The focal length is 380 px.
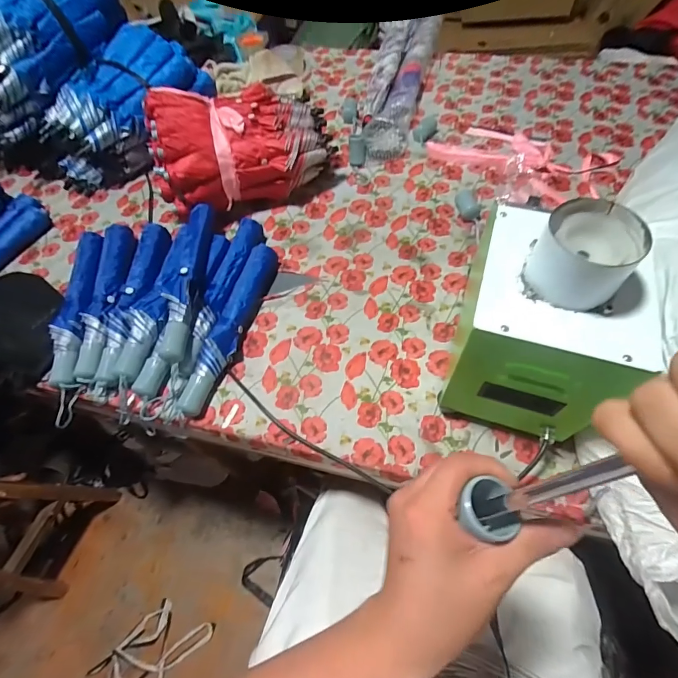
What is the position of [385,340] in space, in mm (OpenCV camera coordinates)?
(81, 3, 660)

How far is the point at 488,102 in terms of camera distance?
0.98 m

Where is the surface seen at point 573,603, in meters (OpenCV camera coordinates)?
(0.300, 0.338, 0.487)

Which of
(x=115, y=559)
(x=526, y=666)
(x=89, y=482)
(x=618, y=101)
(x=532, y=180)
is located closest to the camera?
(x=526, y=666)

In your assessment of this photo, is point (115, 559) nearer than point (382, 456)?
No

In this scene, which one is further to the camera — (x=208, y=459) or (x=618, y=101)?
(x=208, y=459)

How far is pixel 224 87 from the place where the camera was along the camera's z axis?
3.334ft

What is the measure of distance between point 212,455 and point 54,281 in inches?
28.50

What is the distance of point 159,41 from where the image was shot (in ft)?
2.83

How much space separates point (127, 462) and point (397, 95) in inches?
54.43

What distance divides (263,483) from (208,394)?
75.5 cm

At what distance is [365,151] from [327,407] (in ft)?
1.99

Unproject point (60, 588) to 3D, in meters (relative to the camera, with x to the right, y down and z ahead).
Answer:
(-0.776, 0.695, 1.061)

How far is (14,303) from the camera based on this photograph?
28.16 inches

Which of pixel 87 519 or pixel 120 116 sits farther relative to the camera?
pixel 87 519

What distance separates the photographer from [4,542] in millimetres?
1243

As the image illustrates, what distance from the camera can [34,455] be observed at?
3.814ft

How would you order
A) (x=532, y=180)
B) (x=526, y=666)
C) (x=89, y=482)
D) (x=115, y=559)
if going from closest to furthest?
(x=526, y=666)
(x=532, y=180)
(x=115, y=559)
(x=89, y=482)

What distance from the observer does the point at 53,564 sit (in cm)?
112.7

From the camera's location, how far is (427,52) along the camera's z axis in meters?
1.04

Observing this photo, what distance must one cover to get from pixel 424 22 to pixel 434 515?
4.362ft

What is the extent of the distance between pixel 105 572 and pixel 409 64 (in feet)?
5.47

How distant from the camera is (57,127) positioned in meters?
0.82
